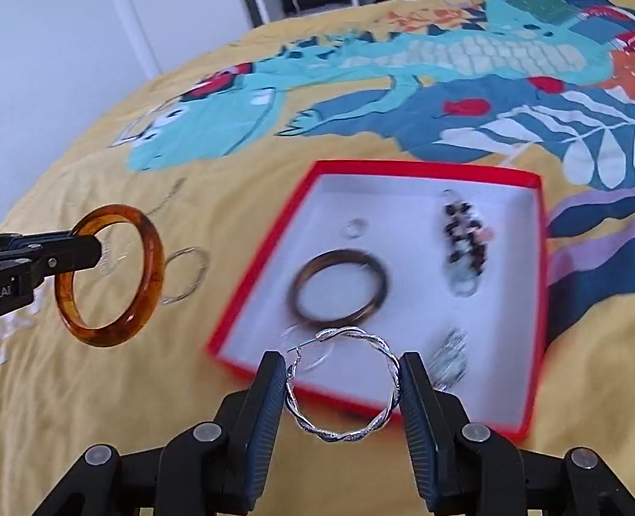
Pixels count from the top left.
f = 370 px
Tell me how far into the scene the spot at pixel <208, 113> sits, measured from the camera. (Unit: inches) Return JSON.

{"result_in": 25.1}

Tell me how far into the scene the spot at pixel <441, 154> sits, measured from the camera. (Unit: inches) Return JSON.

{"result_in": 13.4}

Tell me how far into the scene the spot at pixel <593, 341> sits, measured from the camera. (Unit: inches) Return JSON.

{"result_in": 7.0}

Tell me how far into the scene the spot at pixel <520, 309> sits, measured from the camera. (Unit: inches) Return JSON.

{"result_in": 8.7}

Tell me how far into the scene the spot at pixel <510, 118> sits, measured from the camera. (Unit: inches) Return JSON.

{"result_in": 13.7}

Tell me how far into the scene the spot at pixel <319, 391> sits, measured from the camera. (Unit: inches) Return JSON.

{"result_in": 7.6}

